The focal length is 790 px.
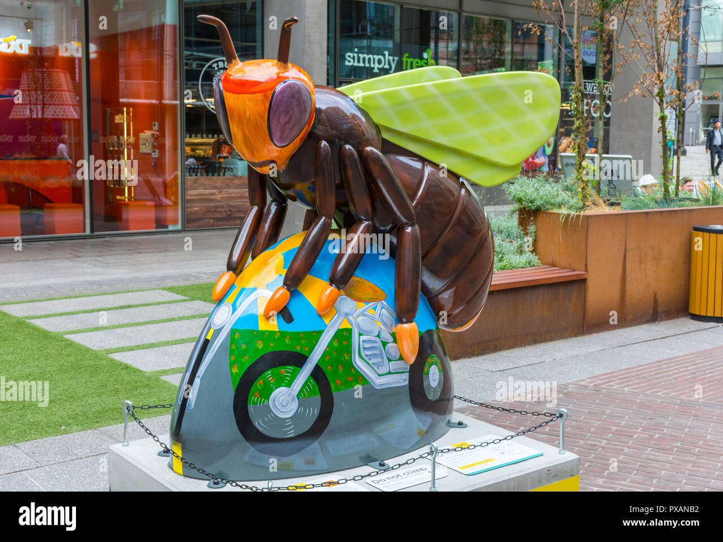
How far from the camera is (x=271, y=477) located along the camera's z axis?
12.4ft

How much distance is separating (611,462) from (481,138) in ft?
8.02

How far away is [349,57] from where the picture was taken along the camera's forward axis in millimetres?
18312

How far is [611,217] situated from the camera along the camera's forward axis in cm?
935

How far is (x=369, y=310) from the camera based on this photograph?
3996 mm

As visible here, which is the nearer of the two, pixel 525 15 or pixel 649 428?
pixel 649 428

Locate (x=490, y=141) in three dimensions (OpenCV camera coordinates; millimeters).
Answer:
(740, -742, 4534)

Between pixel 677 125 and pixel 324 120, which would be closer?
pixel 324 120

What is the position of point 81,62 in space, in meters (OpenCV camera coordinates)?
(-5.39, -4.02, 15.25)

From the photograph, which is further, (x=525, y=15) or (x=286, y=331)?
(x=525, y=15)

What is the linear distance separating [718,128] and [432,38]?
42.8 feet

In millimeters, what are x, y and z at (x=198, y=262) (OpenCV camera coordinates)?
(-2703, -146, 13140)

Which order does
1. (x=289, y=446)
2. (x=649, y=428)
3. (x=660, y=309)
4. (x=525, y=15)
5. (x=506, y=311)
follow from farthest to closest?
(x=525, y=15)
(x=660, y=309)
(x=506, y=311)
(x=649, y=428)
(x=289, y=446)

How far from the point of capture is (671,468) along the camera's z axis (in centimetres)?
531

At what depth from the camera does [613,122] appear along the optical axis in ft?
74.5

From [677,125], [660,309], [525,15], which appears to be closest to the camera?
[660,309]

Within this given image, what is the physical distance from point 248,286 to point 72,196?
1252 cm

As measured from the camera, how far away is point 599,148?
1122cm

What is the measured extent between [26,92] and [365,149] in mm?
12700

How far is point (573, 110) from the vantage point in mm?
10673

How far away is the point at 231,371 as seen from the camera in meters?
3.80

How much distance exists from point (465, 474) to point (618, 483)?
5.07 feet

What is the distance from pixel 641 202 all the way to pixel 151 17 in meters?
10.6
